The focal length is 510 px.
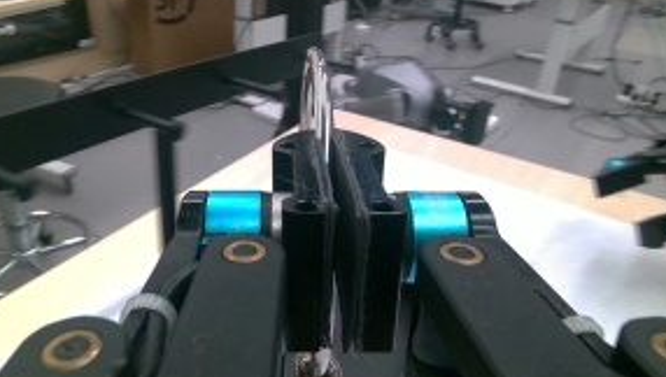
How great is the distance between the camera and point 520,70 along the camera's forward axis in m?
2.971

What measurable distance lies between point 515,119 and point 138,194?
5.522 ft

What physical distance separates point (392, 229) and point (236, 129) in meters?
2.095

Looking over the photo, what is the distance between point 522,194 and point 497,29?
3549 millimetres

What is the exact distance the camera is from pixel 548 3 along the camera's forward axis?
459.7 centimetres

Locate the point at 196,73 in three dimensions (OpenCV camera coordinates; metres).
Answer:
(-0.069, -0.058, 0.248)

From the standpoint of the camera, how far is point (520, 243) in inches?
18.73

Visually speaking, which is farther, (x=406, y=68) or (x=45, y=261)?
(x=406, y=68)

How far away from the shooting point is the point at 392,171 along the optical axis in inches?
22.62

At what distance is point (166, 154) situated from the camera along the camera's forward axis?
0.260 meters

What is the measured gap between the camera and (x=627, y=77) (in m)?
2.880

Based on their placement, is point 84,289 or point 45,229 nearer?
point 84,289

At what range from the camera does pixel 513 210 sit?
0.522 metres

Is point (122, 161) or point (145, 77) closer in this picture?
point (145, 77)

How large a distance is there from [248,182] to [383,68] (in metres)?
1.586

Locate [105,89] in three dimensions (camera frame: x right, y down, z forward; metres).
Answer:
(-0.098, -0.043, 0.208)

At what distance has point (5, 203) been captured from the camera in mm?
1072

